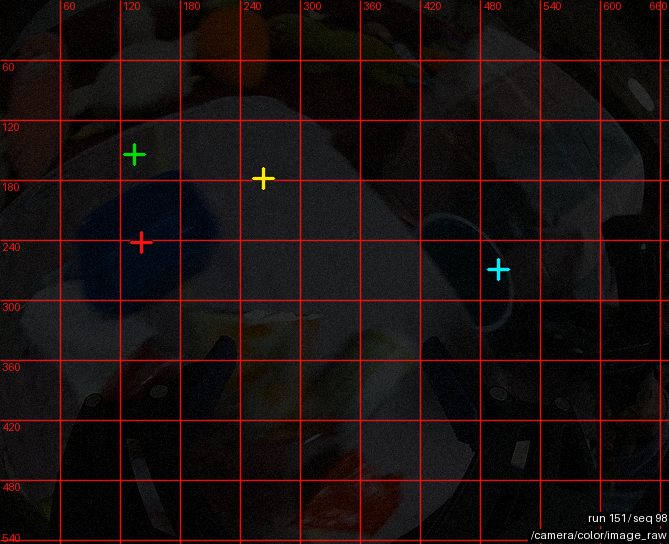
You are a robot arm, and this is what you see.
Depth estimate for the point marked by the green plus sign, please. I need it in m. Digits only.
0.295

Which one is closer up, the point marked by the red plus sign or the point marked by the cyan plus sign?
point marked by the red plus sign

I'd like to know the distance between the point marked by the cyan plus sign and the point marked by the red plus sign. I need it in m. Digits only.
0.589

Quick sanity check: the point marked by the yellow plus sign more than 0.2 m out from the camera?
yes

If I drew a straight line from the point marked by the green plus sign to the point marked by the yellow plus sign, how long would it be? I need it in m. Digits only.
0.240

